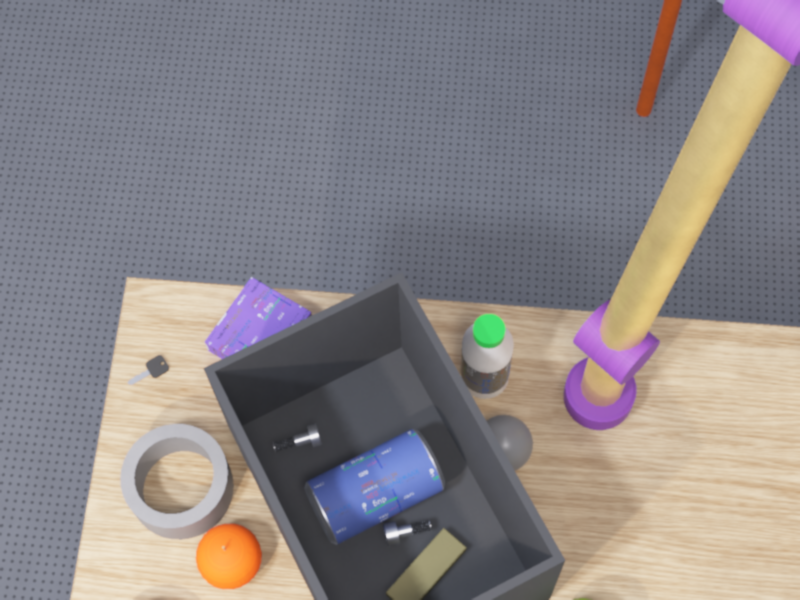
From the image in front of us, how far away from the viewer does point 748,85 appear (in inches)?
37.41

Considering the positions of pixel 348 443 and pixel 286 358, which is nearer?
pixel 286 358

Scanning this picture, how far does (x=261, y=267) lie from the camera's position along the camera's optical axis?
98.92 inches

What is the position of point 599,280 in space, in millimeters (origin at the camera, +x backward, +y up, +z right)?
(-2490, 34, 346)

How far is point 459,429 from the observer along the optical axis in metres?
1.364

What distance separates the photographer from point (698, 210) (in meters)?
1.077

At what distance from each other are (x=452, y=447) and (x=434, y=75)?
1.352m

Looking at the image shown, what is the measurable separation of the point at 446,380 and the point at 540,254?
1.229 meters

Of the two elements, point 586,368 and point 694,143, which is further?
point 586,368

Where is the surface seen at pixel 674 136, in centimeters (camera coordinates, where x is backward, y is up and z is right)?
(-259.5, 29.5, 49.6)

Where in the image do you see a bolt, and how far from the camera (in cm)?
(300, 439), 141.3 cm

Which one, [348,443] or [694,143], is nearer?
[694,143]

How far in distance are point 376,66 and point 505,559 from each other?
1461 mm

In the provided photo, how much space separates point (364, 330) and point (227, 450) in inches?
7.55

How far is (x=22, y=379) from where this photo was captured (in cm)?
244.1

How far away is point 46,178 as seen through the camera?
2.589 m

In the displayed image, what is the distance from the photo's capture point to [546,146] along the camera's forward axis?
259.3 centimetres

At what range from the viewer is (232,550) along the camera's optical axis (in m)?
1.335
